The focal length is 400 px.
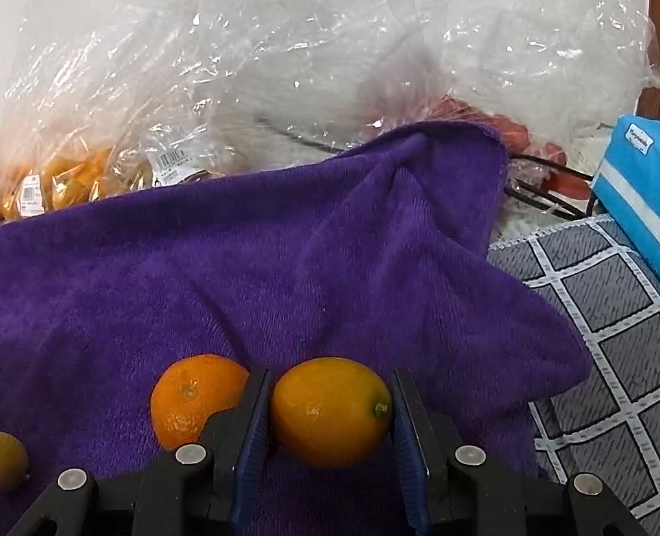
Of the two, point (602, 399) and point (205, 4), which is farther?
point (205, 4)

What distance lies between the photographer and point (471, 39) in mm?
276

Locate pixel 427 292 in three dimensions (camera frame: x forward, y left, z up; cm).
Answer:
(14.0, -3.5, -0.9)

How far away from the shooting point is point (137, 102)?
262 mm

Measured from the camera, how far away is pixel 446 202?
20.4 centimetres

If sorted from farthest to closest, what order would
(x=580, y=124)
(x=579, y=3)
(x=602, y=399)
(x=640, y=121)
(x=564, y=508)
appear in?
(x=580, y=124)
(x=579, y=3)
(x=640, y=121)
(x=602, y=399)
(x=564, y=508)

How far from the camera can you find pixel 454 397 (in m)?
0.105

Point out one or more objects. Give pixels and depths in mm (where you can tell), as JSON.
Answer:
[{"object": "grey checked cloth", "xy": [648, 356], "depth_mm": 125}, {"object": "oval yellow-orange kumquat", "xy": [331, 411], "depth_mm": 95}, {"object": "mandarin", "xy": [188, 398], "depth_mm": 116}, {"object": "small greenish kumquat", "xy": [0, 459]}]

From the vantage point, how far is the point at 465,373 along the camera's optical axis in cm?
10.7

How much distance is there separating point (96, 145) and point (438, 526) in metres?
0.338

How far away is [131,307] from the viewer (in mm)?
190

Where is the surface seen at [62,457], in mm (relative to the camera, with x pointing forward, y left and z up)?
(127, 113, -79)

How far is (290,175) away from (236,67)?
7.7 cm

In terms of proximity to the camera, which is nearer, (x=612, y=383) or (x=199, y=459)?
(x=199, y=459)

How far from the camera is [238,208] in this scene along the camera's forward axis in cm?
21.3

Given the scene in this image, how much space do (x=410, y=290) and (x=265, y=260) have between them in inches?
3.25

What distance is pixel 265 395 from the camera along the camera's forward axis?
0.100 meters

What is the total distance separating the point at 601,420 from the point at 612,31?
273 millimetres
